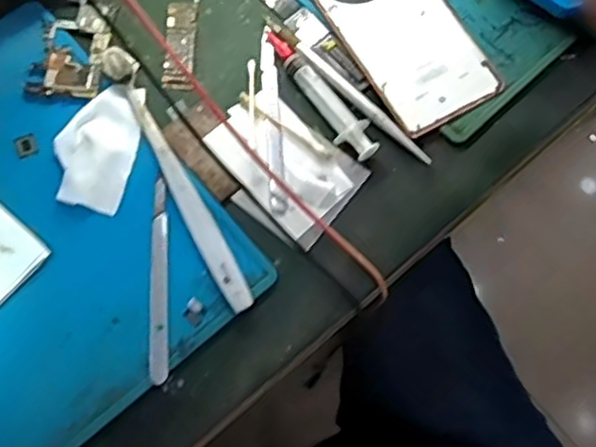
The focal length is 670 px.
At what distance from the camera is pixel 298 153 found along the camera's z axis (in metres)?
0.41

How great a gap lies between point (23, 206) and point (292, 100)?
17.8cm

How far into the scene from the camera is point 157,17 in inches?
17.50

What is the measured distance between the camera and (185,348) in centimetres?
37.1

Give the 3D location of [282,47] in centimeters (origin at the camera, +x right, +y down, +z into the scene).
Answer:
(-1.0, -11.4, 43.1)

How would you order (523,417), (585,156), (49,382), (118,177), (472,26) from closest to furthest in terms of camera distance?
(49,382)
(118,177)
(472,26)
(523,417)
(585,156)

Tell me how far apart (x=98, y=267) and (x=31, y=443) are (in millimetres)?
101

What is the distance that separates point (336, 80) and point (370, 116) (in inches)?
1.28

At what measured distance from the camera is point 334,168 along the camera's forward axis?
0.41m

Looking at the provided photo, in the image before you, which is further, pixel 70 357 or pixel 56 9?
pixel 56 9

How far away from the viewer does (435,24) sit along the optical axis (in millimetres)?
441

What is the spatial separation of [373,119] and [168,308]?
0.17m

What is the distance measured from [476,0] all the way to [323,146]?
151 mm

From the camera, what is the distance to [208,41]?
434 mm

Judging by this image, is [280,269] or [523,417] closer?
[280,269]

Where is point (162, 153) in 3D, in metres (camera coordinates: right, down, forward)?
(-0.082, -0.042, 0.400)

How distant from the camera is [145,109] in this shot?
0.41 m

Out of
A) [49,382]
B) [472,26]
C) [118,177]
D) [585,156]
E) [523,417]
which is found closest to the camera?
[49,382]

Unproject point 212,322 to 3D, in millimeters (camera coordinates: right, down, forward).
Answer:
(-49, 57, 377)

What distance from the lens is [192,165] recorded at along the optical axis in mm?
407

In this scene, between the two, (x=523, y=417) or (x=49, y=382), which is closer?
(x=49, y=382)

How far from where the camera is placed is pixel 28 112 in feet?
1.35

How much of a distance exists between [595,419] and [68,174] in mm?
1113
